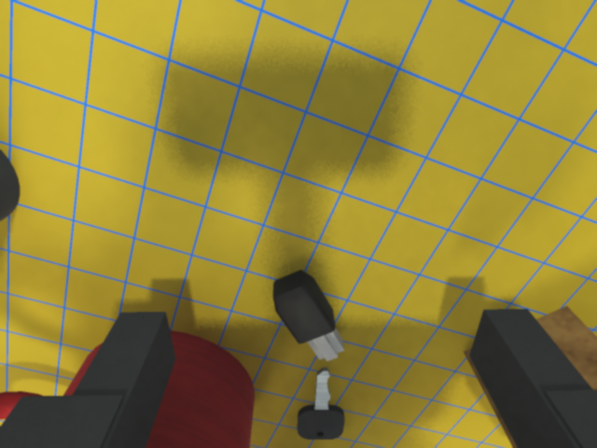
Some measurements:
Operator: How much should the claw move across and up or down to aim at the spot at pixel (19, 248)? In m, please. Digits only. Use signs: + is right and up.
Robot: (-0.115, 0.013)
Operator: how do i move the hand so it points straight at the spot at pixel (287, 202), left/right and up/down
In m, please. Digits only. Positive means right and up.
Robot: (-0.012, 0.032)
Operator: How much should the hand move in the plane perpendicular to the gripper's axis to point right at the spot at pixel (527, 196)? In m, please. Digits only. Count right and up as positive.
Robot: (0.075, 0.033)
